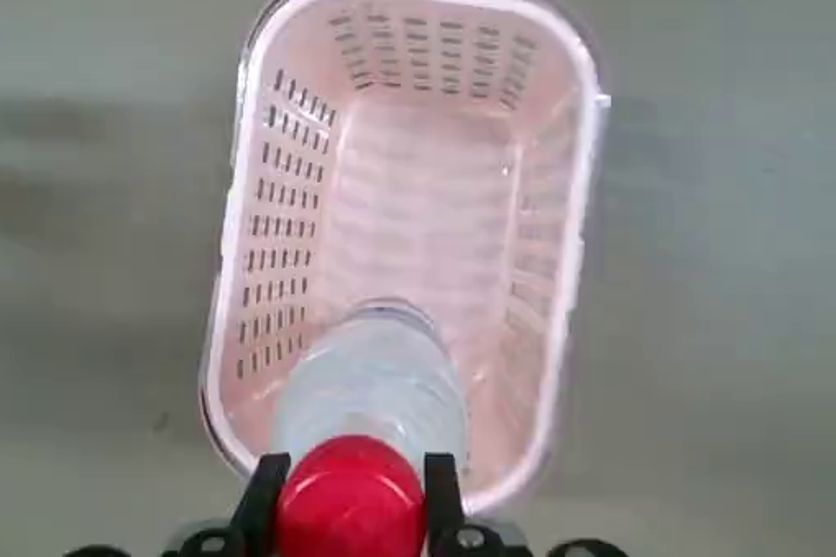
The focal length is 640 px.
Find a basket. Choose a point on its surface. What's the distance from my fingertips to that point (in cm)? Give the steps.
Where the fingertips would meet: at (361, 480), depth ≈ 15.6 cm
Basket: at (421, 107), depth ≈ 50.8 cm
Ahead = object depth − fingertip depth = 50.8 − 15.6 = 35.2 cm
Right of the fingertips ≈ 2.8 cm
Down from the fingertips ≈ -17.4 cm
Distance = √(ahead² + right² + down²) = √(35.2² + 2.8² + (-17.4)²) = 39.4 cm
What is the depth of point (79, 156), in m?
0.545
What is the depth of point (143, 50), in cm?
53.7
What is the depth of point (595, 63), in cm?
33.4
